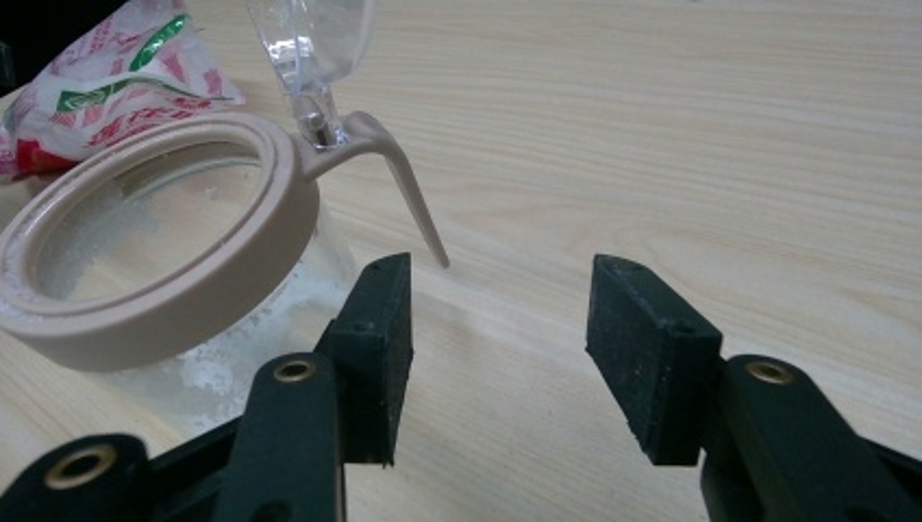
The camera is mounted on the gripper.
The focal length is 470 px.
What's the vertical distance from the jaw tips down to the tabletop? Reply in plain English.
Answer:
The drop is 2.7 in.
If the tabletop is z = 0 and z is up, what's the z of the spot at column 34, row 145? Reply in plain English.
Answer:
Its height is 1.3 in.
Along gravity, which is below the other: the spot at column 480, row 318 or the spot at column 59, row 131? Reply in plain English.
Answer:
The spot at column 480, row 318 is lower.
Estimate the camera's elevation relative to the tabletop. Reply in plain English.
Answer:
The camera is at 6.2 in.
